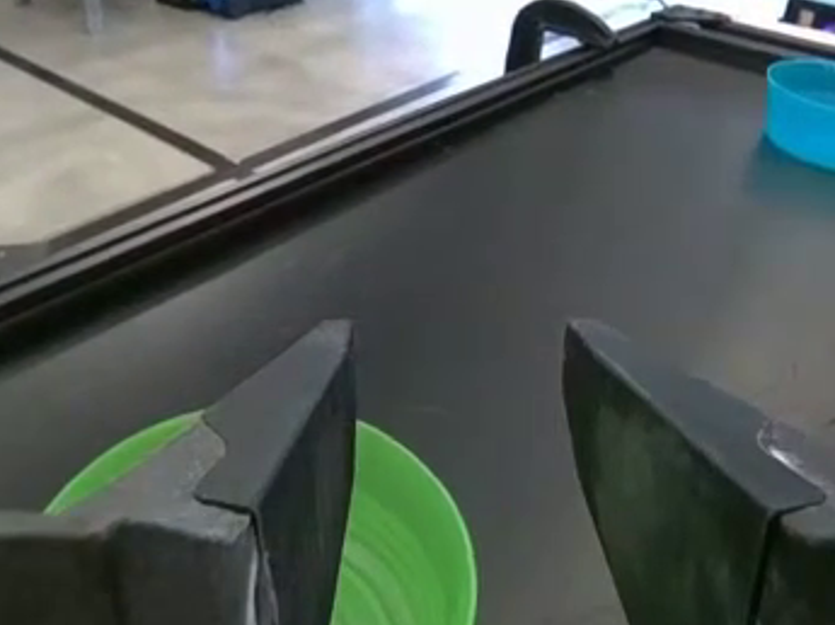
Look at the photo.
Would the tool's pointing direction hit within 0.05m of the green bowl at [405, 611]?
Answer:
No.
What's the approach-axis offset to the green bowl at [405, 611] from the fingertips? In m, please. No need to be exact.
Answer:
Something like 0.08m.
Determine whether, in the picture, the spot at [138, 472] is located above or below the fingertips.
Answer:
The spot at [138, 472] appears below the fingertips in the picture.
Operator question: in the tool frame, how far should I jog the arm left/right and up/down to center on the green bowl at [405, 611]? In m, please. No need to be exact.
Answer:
Move the gripper 0.01m to the left and 0.13m down.
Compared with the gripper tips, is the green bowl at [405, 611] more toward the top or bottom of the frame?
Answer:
The green bowl at [405, 611] is closer to the bottom edge than the gripper tips.
